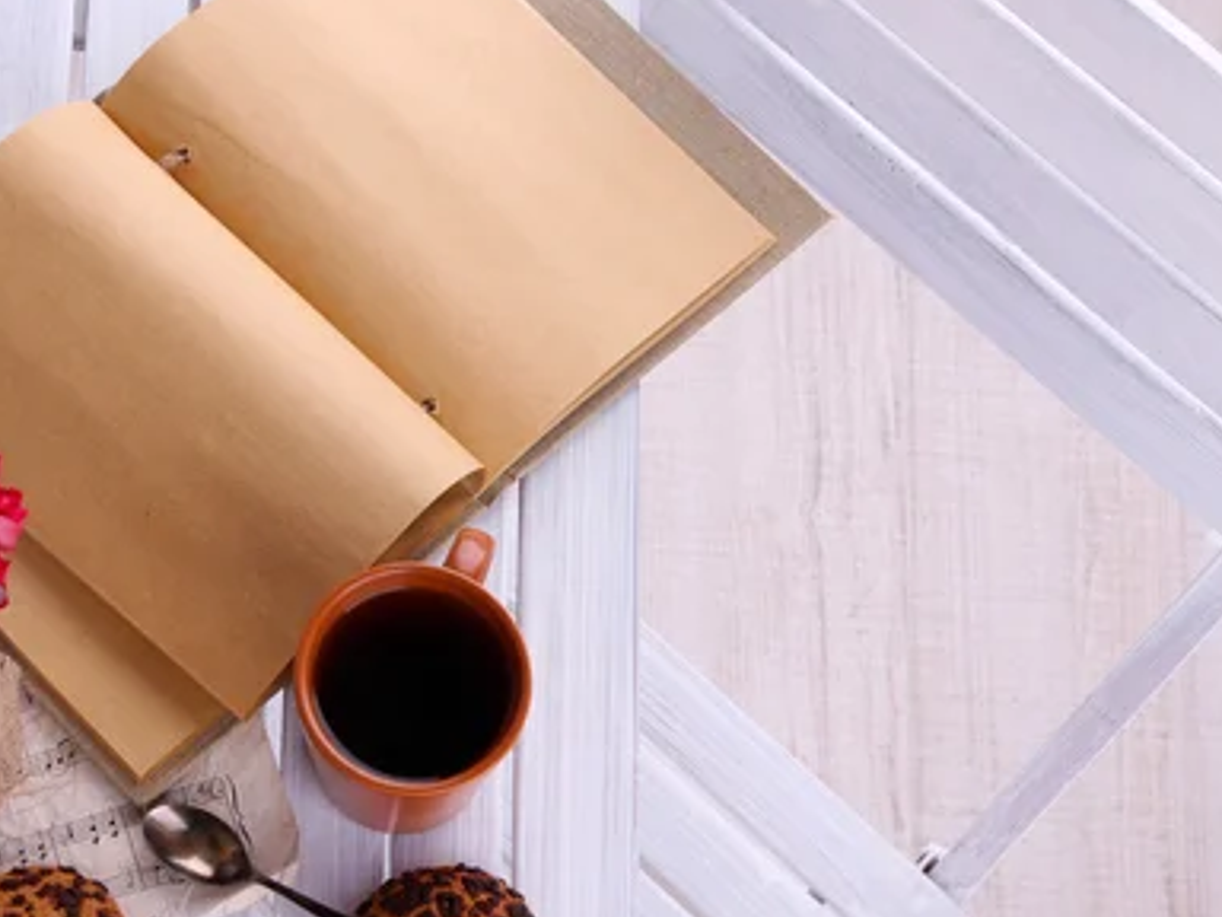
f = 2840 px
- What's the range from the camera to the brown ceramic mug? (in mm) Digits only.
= 1031
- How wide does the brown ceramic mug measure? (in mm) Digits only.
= 83
